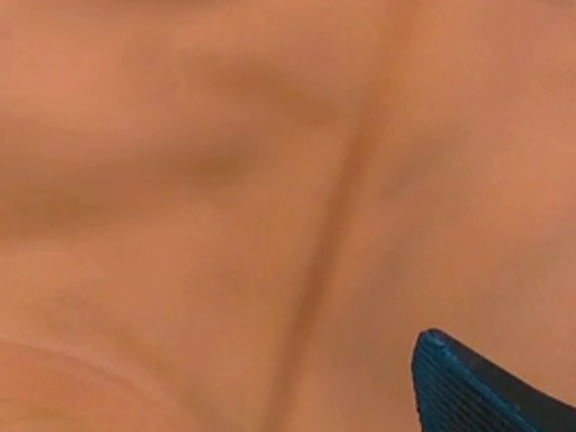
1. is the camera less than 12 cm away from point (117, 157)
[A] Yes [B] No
B
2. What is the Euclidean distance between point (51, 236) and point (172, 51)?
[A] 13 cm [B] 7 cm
B
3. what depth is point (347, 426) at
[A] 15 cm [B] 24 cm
B
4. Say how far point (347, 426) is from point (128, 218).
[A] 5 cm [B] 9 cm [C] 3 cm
B
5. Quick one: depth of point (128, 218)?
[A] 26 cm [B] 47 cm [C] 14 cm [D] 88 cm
A
